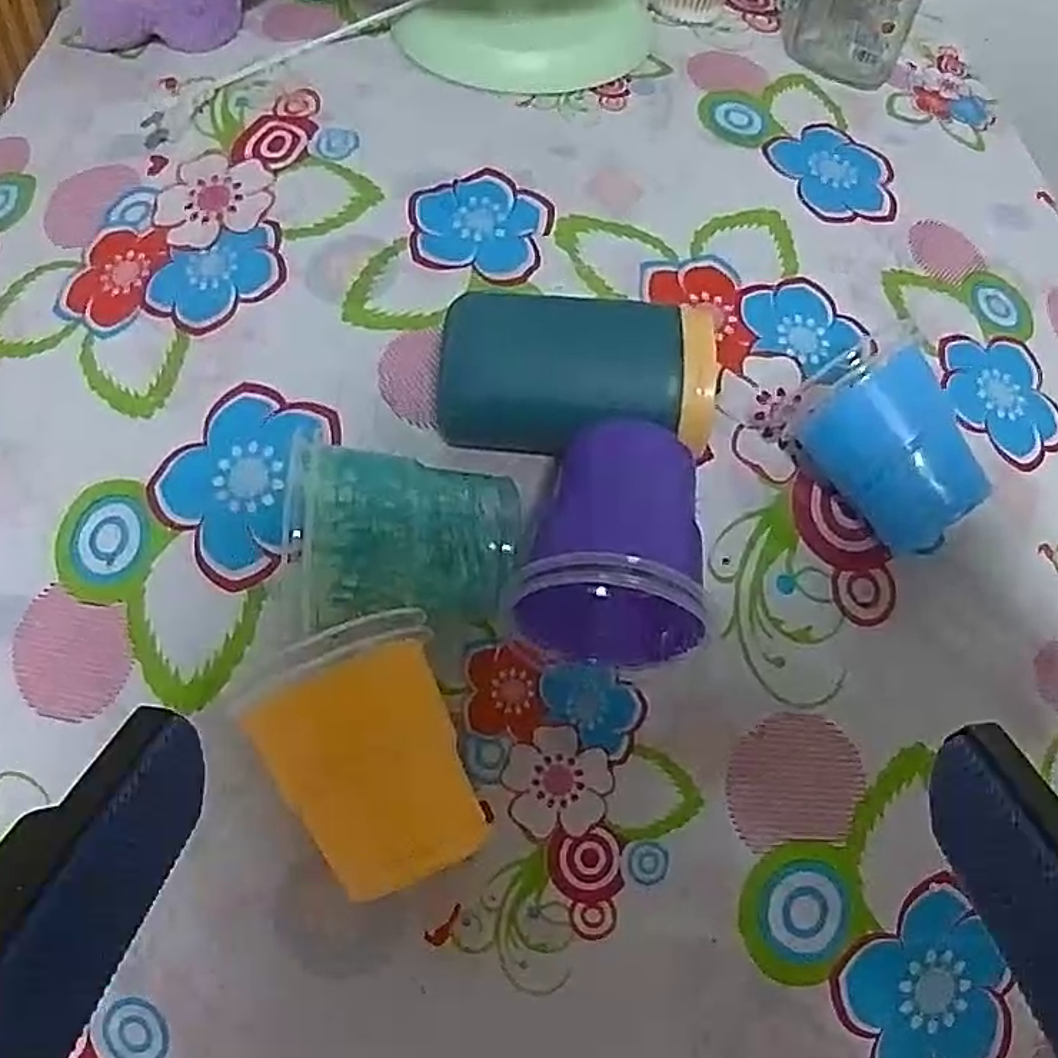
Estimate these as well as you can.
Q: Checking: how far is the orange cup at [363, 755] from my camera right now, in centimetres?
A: Approx. 25.3 cm.
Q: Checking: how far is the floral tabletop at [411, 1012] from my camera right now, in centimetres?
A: Approx. 26.1 cm.
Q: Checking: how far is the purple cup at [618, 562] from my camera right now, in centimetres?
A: Approx. 27.4 cm.
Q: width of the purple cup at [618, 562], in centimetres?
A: Approx. 5.9 cm.
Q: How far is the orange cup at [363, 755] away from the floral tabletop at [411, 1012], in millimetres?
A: Approx. 104 mm.
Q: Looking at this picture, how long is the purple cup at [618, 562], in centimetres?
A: Approx. 9.3 cm.
